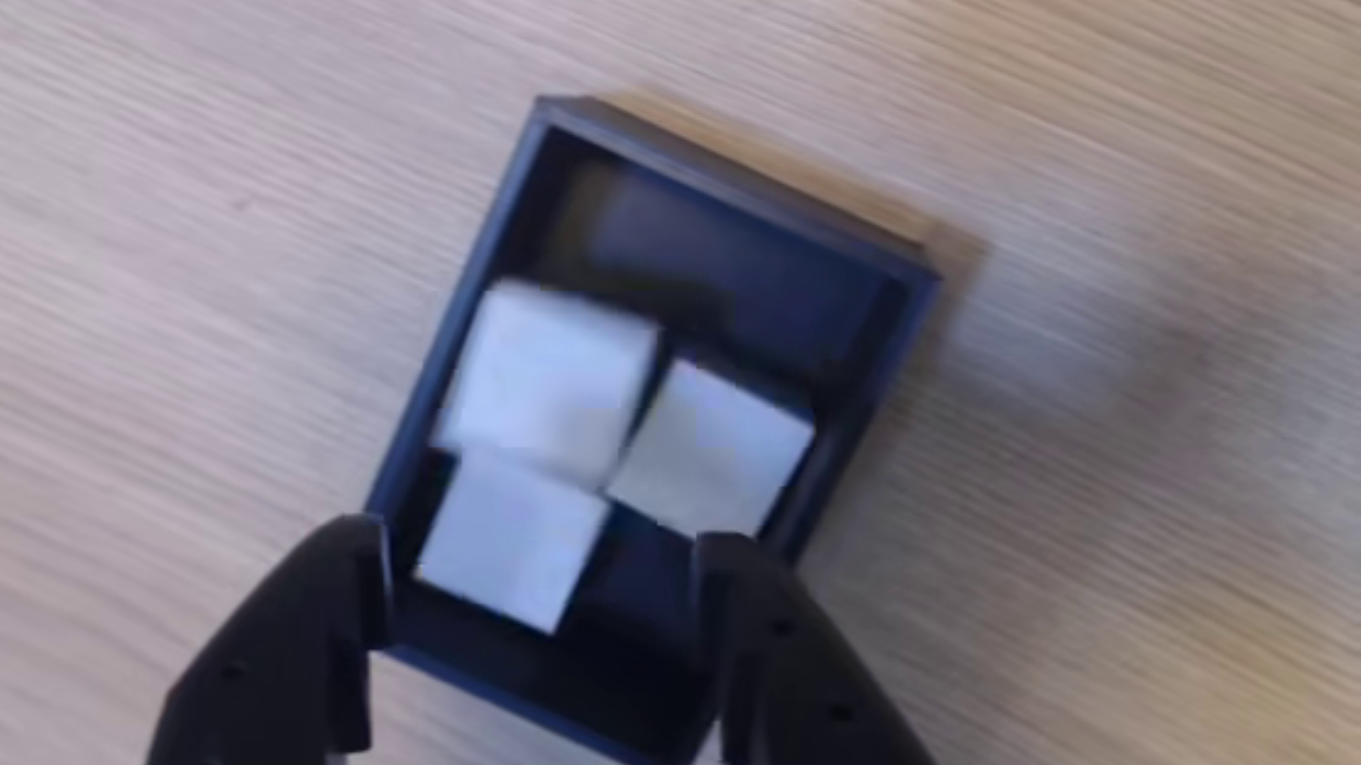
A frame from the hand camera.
Q: I'd like to know the width of the white block at (712, 460).
(A) 0.047 m
(B) 0.022 m
(C) 0.103 m
(D) 0.010 m
A: B
